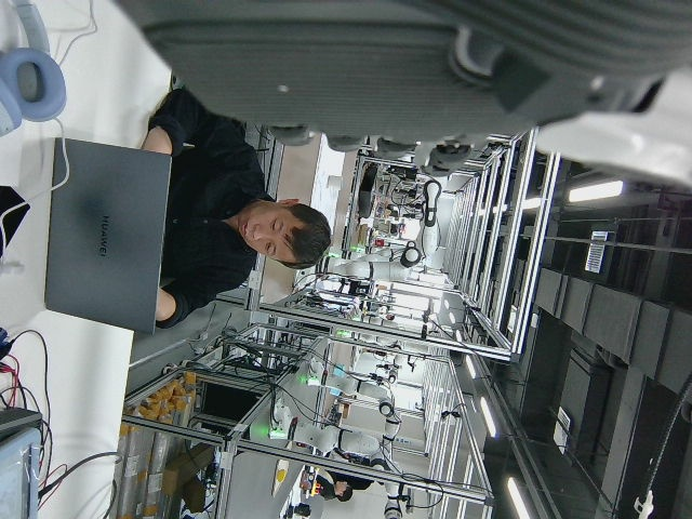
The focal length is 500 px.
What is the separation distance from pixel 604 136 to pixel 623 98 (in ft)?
0.058

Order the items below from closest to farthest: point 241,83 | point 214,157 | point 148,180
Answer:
point 241,83 < point 148,180 < point 214,157

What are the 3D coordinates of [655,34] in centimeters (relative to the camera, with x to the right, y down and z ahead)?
(4.1, -3.0, 6.6)

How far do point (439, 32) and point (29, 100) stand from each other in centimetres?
88.7

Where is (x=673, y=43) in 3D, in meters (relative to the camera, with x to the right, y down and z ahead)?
(0.044, -0.029, 0.067)

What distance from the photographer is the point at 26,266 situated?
86.3 cm

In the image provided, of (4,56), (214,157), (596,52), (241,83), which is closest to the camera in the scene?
(596,52)

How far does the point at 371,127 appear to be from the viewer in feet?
0.347

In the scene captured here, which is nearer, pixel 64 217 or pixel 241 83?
pixel 241 83

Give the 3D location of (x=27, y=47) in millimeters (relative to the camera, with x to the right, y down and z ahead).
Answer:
(-498, -327, 774)

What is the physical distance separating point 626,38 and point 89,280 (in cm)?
97.0

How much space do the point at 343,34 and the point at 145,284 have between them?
89.0 centimetres

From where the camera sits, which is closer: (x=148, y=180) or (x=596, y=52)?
(x=596, y=52)

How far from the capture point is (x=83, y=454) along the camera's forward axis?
3.412 ft

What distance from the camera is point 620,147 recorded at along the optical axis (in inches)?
3.82

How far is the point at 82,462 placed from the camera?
3.411 ft

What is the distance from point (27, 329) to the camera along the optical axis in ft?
2.896

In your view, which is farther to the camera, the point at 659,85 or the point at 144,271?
the point at 144,271

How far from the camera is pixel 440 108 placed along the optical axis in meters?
0.096

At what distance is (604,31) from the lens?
0.067 m

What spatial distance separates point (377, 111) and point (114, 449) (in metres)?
1.238

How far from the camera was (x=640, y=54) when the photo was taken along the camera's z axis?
68mm

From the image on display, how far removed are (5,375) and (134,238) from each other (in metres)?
0.322
